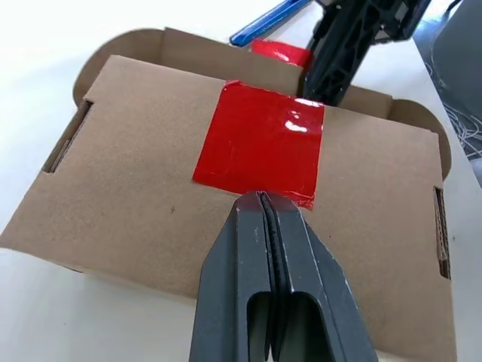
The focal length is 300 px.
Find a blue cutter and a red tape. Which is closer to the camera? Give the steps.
Blue cutter: at (267, 21), depth ≈ 25.3 cm
Red tape: at (259, 143), depth ≈ 11.7 cm
Depths: 11.7 < 25.3
Closer: red tape
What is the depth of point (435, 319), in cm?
9.3
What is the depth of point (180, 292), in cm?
8.8
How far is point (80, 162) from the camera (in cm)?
10.7
